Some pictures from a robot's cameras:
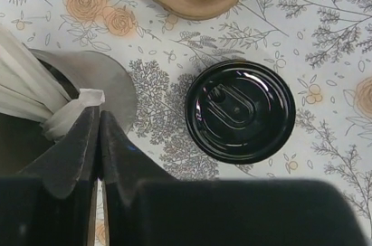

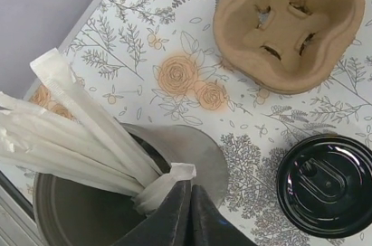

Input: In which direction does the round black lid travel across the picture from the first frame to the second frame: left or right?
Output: Right
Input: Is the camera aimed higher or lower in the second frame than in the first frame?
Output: Higher
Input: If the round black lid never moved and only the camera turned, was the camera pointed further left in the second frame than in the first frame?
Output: Yes
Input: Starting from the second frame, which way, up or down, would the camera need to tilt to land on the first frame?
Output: Down
